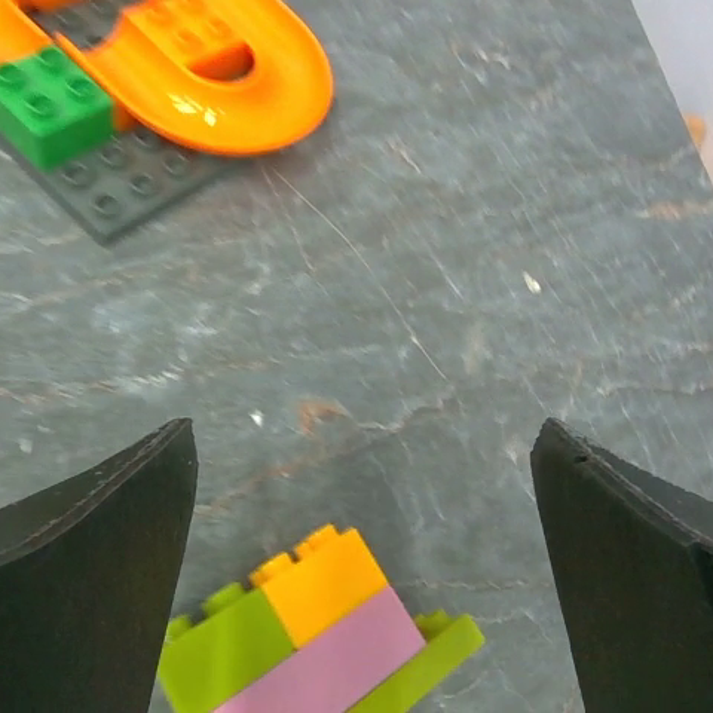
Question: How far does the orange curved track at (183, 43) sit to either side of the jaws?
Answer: 0.070 m left

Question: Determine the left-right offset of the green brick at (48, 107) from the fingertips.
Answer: 0.108 m left

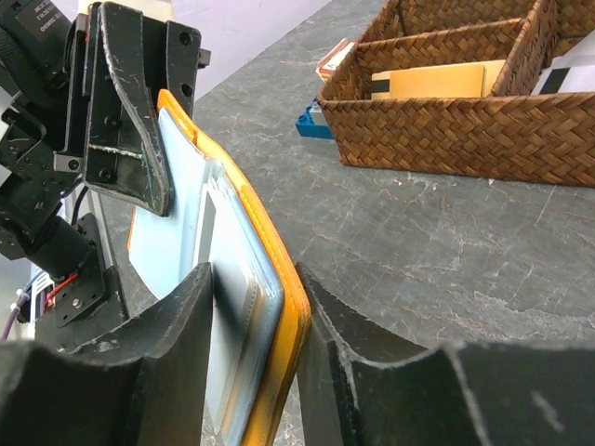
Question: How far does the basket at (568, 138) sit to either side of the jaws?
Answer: 0.204 m right

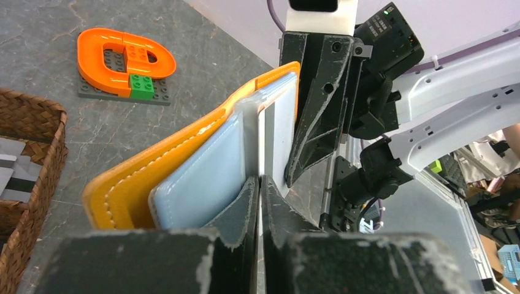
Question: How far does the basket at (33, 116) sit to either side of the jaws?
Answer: 0.236 m left

